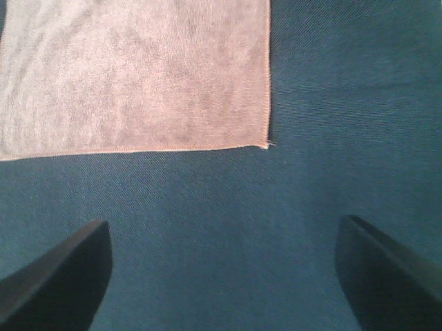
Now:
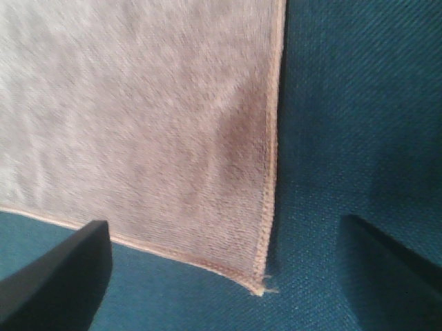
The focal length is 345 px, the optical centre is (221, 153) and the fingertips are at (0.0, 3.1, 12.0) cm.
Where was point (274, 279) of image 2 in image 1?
[273, 141]
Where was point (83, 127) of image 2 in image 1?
[155, 86]
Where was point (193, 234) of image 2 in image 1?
[223, 134]
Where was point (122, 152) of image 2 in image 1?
[181, 95]
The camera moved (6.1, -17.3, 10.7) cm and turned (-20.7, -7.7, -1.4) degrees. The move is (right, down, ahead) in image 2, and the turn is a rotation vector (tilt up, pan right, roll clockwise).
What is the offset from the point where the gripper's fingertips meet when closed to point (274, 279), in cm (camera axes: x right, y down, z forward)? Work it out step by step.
Match in image 1: (273, 141)
Lens distortion: small
Without the rotation = (273, 141) rotated by (20.7, 7.7, 1.4) degrees = (331, 8)
Shift in y = 8 - 279 = -271 px
Pixels from centre = 8 - 153 = -145 px
Depth = (focal length * move down - pixels from centre * move ahead) / shift = (345 * (-17.3) - (-145) * 10.7) / (-271) = (-5968.5 - (-1551.5)) / (-271) = -4417 / (-271) = 16.3 cm
Right of the camera = (x - centre x) * depth / focal length = (274 - 221) * 16.3 / 345 = 2.5 cm
Down from the camera = (y - centre y) * depth / focal length = (279 - 153) * 16.3 / 345 = 6.0 cm
Offset = (right, down, depth) - fingertips = (2.5, 6.0, 16.3) - (0.0, 3.1, 12.0) = (2.5, 2.9, 4.3) cm
Between the fingers? no
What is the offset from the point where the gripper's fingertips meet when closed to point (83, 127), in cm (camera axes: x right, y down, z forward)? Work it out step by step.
Match in image 1: (155, 86)
Lens distortion: small
Without the rotation = (155, 86) rotated by (20.7, 7.7, 1.4) degrees = (200, -59)
Shift in y = -59 - 127 = -186 px
Pixels from centre = -59 - 153 = -212 px
Depth = (focal length * move down - pixels from centre * move ahead) / shift = (345 * (-17.3) - (-212) * 10.7) / (-186) = (-5968.5 - (-2268.4)) / (-186) = -3700.1 / (-186) = 19.9 cm
Right of the camera = (x - centre x) * depth / focal length = (83 - 221) * 19.9 / 345 = -8.0 cm
Down from the camera = (y - centre y) * depth / focal length = (127 - 153) * 19.9 / 345 = -1.5 cm
Offset = (right, down, depth) - fingertips = (-8.0, -1.5, 19.9) - (0.0, 3.1, 12.0) = (-8.0, -4.6, 7.9) cm
Between the fingers? no
